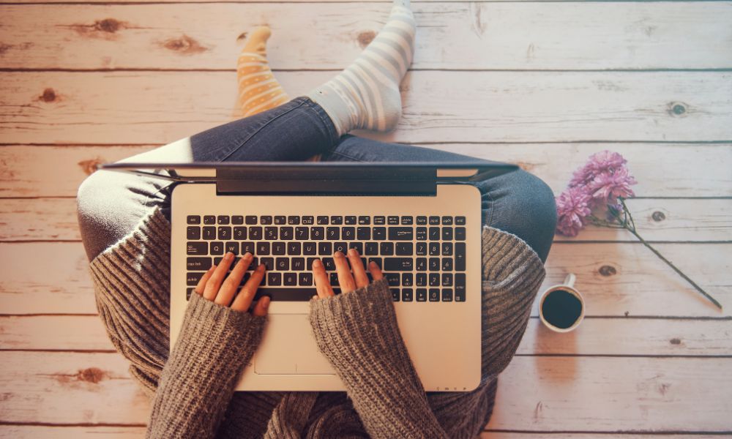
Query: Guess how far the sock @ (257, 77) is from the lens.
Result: 88.9 cm
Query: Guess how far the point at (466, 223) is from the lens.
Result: 66.4 cm
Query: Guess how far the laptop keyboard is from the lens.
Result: 66.9 cm
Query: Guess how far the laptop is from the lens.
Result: 66.8 cm
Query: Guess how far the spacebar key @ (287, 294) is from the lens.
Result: 67.0 cm
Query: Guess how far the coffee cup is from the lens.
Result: 86.3 cm
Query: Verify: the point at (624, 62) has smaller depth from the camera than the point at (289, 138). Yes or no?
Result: No
